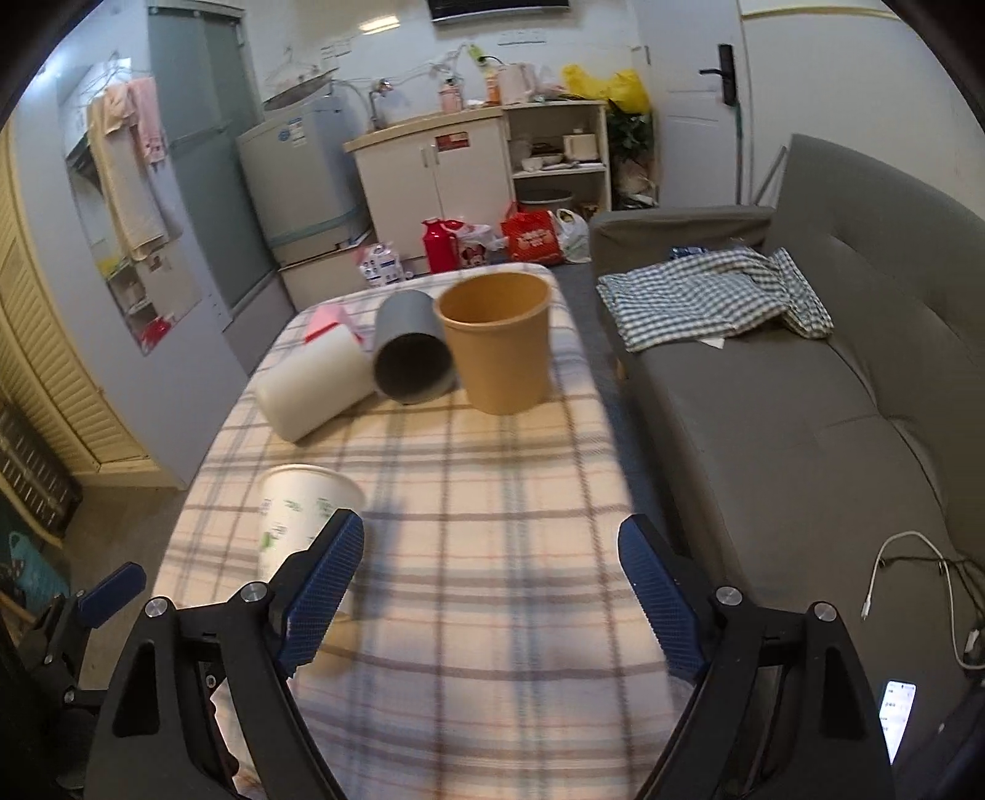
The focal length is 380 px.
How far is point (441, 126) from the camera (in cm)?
134.2
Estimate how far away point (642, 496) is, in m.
0.761
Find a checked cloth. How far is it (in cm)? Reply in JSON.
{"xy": [723, 293], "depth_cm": 66.7}
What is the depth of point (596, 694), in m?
0.146
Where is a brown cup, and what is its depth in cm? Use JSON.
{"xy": [511, 348], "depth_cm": 25.4}
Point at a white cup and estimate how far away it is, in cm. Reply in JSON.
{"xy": [299, 495], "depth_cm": 19.1}
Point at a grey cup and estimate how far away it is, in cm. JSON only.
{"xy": [412, 357], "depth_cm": 35.0}
